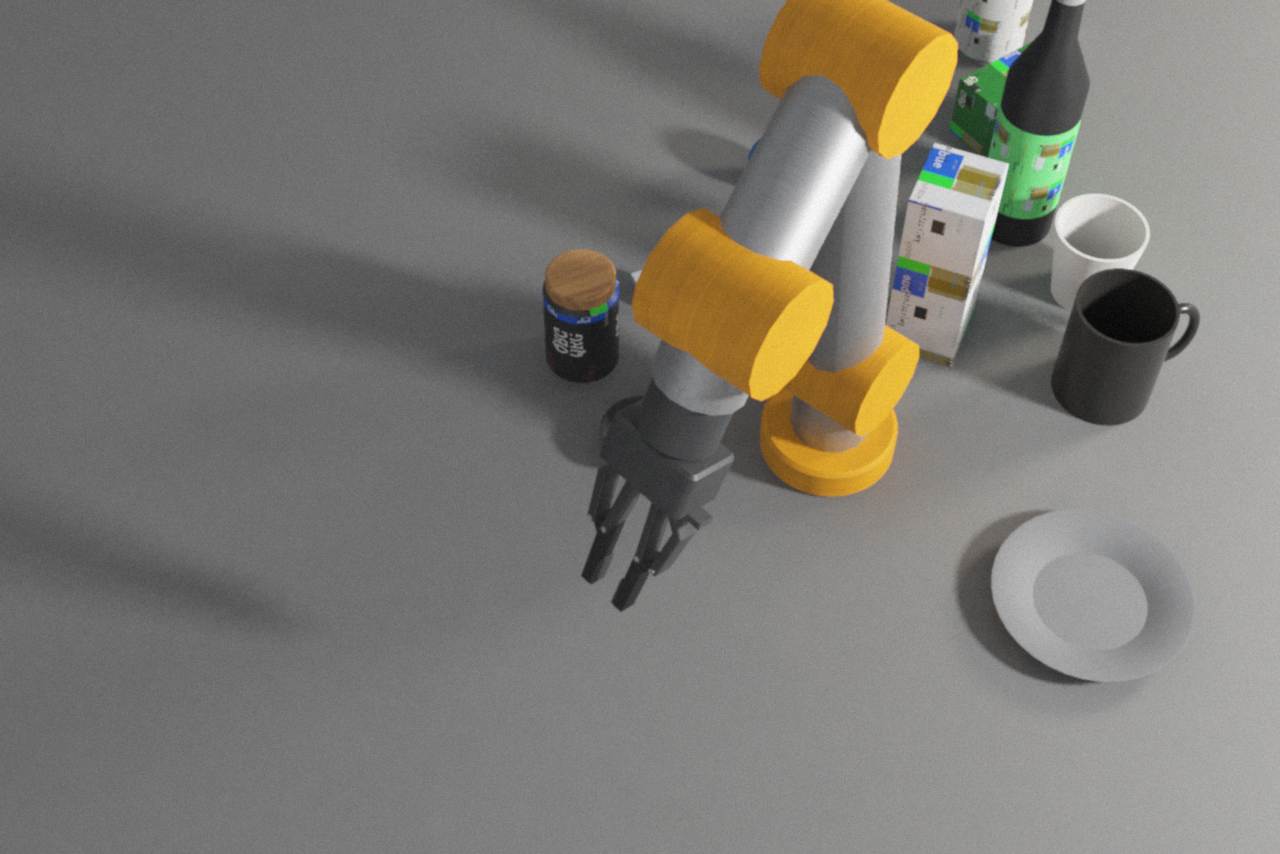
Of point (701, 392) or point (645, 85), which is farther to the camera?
point (645, 85)

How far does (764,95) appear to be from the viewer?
190.8 cm

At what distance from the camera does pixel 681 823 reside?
1403mm

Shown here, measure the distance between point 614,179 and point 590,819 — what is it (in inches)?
27.72

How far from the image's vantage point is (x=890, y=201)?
132.2 centimetres

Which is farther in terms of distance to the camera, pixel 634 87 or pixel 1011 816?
pixel 634 87

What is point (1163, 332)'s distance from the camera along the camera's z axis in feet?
5.304

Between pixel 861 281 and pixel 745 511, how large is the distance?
28.6 cm

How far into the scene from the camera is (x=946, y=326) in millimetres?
1644

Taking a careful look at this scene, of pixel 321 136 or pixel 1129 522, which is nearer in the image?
pixel 1129 522

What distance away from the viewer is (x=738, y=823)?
1.404m

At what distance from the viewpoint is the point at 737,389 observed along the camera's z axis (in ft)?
4.002

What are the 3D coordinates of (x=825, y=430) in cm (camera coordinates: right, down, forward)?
(16.1, 0.3, 155.5)

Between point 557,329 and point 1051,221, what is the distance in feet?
1.716

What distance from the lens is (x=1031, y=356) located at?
1694mm

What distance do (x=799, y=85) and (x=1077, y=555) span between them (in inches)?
21.99

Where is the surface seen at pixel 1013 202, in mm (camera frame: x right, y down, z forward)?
(362, -217, 1733)
